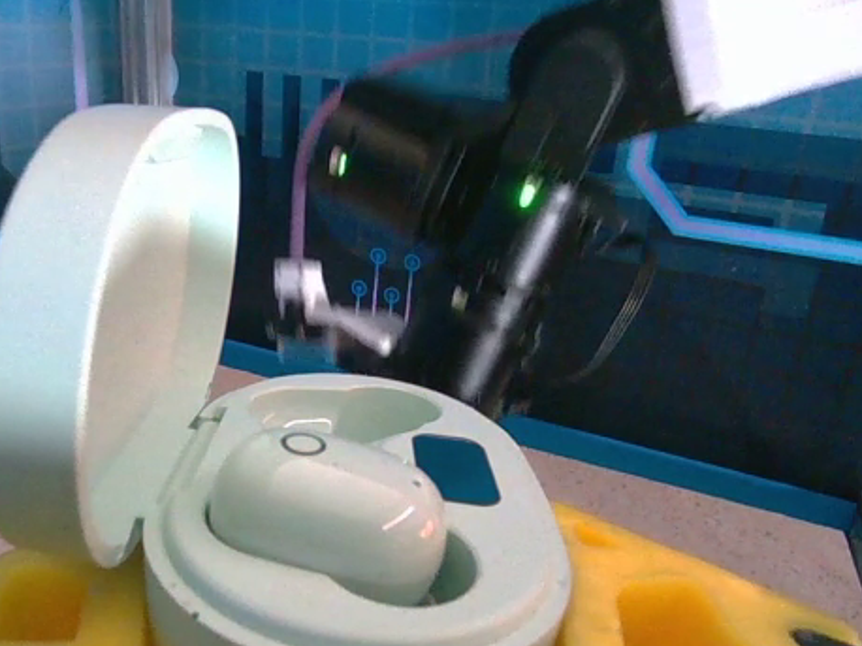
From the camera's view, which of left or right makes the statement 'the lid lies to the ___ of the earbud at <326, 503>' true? Left
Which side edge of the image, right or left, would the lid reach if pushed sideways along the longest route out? Right
